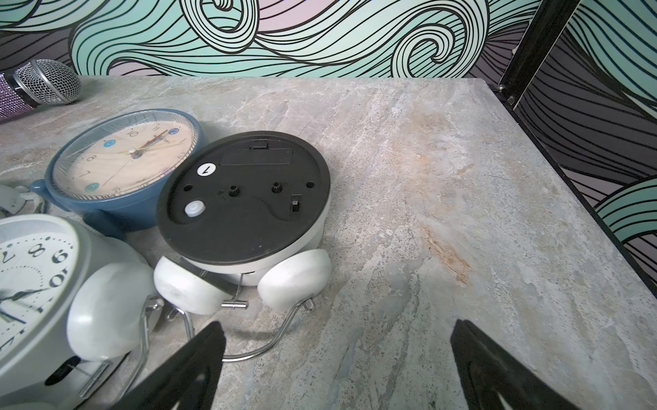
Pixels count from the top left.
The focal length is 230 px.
How far does the face-down white twin-bell clock @ (246,199) lie from the point of view of this shot in inches? Roughly is fine.
=> Depth: 6 inches.
How far away from the viewer does the blue-rimmed clock @ (120,159) sit in inches? Roughly is fine.
=> About 9 inches from the camera.
The surface at (344,326) or the surface at (192,341): which one is nearer the camera?
=> Closer: the surface at (192,341)
How far is it from the face-down white twin-bell clock @ (246,199) over to the blue-rimmed clock @ (120,159) in inches? Roughly is fine.
=> Looks like 6 inches.
how far away is the surface at (501,223) from the camera in this shot
Report lengths in inches. Roughly is fine.
=> 9 inches, roughly.
